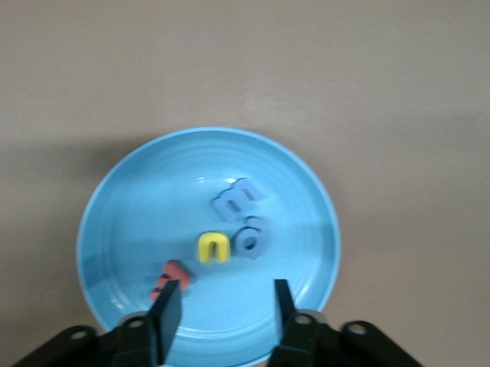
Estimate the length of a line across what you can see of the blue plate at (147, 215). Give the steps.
Real size ≈ 19.5 cm
Edges: (99, 184), (322, 309)
Size in the image = √((322 - 99)² + (309 - 184)²) = 256 px
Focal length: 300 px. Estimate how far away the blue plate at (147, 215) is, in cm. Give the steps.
Depth = focal length × real size / size in the image = 300 × 19.5 / 256 = 22.9 cm
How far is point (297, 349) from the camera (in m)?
0.09
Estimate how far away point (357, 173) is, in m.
0.26
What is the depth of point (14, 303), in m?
0.24
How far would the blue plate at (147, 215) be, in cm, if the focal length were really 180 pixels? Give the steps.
Depth = focal length × real size / size in the image = 180 × 19.5 / 256 = 13.7 cm
